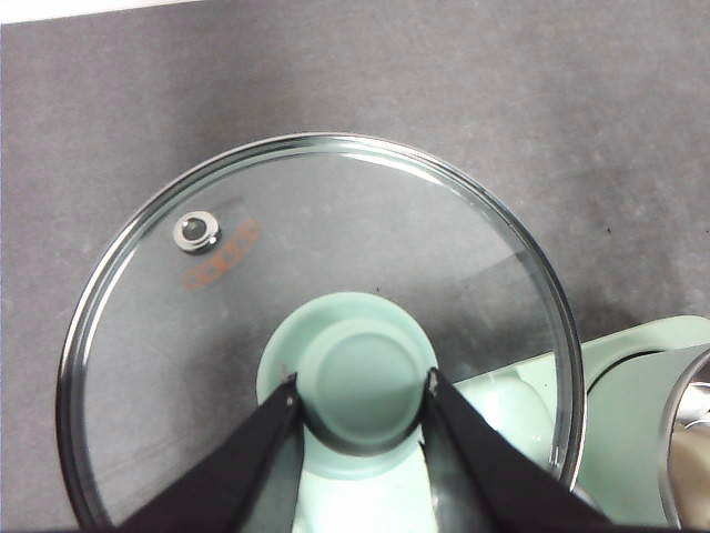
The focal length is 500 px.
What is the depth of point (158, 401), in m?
0.36
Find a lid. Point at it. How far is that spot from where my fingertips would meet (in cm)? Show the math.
Where the fingertips would meet: at (367, 388), depth ≈ 12.3 cm
Lid: at (134, 394), depth ≈ 35.5 cm
Ahead = object depth - fingertip depth = 35.5 - 12.3 = 23.2 cm
Right of the fingertips ≈ -16.1 cm
Down from the fingertips ≈ 6.0 cm
Distance = sqrt(ahead^2 + right^2 + down^2) = sqrt(23.2^2 + (-16.1)^2 + 6.0^2) = 28.9 cm
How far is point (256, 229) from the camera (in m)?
0.17
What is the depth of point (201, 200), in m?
0.16
